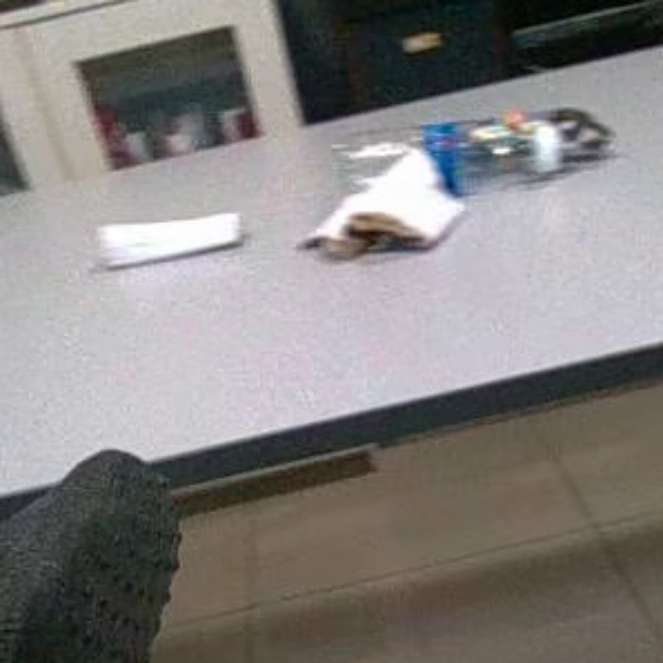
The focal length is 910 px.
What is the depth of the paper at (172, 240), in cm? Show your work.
True span ≈ 9.9 cm
Edges: (99, 248), (241, 234)
Span in the image = √((241 - 99)² + (248 - 234)²) = 143 px
Distance from the camera = focal length × true span / span in the image = 910 × 9.9 / 143 = 63.0 cm
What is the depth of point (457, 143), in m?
0.60
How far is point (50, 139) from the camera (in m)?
1.30
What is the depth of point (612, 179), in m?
0.58
